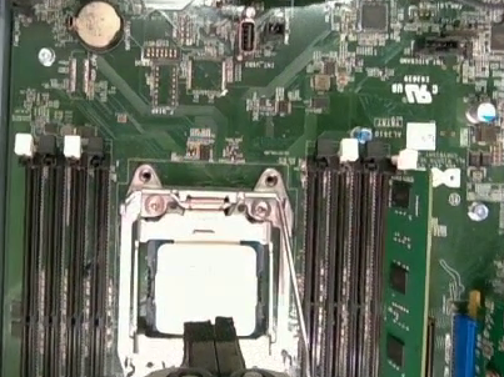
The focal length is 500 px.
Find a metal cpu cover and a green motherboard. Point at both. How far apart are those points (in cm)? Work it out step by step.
Metal cpu cover: pixel (203, 251), depth ≈ 21.3 cm
Green motherboard: pixel (248, 142), depth ≈ 22.1 cm
Offset in the image plane ≈ 5.1 cm
Depth offset = 22.1 - 21.3 = 0.8 cm
Straight-line distance = √(offset in the image plane² + depth offset²) = √(5.1² + 0.8²) = 5.2 cm
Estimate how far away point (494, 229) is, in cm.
21.9
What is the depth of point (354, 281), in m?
0.216
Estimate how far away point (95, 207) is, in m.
0.218
